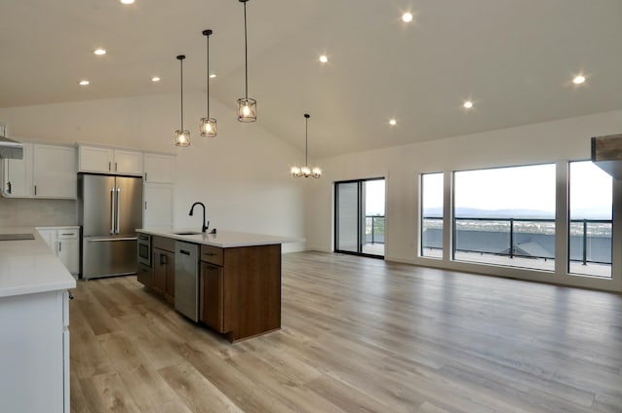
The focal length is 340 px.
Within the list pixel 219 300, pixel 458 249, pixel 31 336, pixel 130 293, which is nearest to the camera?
pixel 31 336

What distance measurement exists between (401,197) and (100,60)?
5.99m

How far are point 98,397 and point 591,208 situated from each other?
6.79 meters

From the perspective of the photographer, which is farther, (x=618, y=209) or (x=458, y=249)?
(x=458, y=249)

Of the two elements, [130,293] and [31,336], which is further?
[130,293]

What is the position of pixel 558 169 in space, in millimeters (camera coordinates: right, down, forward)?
(4057, -601, 5620)

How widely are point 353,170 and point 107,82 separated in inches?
218

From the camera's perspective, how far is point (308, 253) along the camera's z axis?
902 centimetres

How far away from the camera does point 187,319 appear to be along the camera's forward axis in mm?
3715

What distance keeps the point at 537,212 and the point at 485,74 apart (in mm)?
2777

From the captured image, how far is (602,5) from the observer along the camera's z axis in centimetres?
362

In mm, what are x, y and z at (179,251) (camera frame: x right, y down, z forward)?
(-1416, 489, 3702)

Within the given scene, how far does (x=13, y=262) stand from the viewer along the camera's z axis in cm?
185

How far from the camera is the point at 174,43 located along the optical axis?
13.9ft

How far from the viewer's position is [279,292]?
3.38m

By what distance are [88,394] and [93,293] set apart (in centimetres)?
298

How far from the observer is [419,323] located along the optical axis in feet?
11.8

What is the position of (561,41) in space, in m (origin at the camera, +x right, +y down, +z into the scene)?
(3.01, -1.99, 4.12)

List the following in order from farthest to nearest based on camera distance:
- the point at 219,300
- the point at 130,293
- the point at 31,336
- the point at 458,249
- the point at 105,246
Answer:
the point at 458,249 → the point at 105,246 → the point at 130,293 → the point at 219,300 → the point at 31,336

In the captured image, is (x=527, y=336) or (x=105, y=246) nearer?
(x=527, y=336)

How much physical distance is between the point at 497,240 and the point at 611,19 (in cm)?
418

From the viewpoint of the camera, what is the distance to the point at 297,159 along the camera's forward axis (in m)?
9.48

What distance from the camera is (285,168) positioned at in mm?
9234
